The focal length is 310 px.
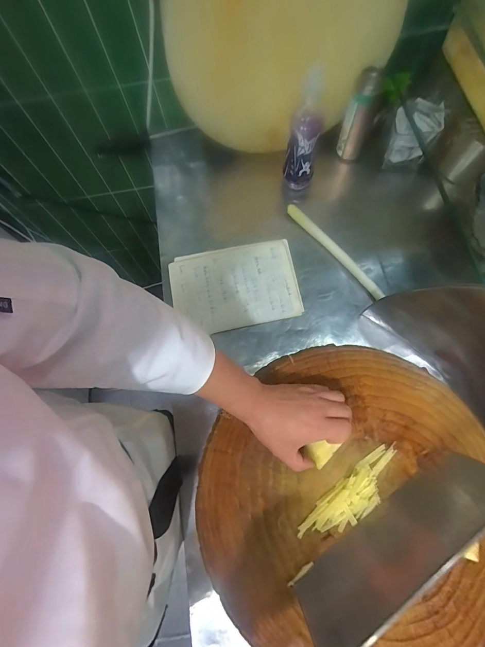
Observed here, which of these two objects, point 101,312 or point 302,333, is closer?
point 101,312

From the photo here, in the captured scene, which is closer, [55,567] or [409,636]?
[55,567]

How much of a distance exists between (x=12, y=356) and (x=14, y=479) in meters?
0.087

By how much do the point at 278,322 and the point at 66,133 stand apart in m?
0.685

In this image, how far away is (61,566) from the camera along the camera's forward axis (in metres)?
0.213

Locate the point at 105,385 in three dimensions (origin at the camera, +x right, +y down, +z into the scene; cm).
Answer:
(-14.7, 6.7, 33.3)

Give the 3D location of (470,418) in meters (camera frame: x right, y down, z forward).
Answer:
(0.318, 0.132, 0.430)

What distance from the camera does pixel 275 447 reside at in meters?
0.391

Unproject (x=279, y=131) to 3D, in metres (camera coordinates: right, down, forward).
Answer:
(0.125, -0.655, 1.052)

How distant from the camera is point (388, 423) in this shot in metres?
0.438

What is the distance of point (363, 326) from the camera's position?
1.997ft

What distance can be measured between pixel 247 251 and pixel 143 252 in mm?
665

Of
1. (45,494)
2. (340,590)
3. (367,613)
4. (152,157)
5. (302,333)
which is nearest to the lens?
(45,494)

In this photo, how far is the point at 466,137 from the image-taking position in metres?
0.638

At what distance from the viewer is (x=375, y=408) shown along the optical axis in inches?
17.54

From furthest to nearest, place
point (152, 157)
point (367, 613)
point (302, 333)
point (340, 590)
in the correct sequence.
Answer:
point (152, 157), point (302, 333), point (340, 590), point (367, 613)

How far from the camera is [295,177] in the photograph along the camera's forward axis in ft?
2.227

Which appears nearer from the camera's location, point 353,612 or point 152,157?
point 353,612

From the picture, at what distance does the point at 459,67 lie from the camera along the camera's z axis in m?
0.563

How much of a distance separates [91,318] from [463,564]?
51.9 cm

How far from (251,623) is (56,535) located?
302 millimetres

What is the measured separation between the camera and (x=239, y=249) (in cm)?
66.1

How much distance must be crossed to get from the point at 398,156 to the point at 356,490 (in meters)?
0.687
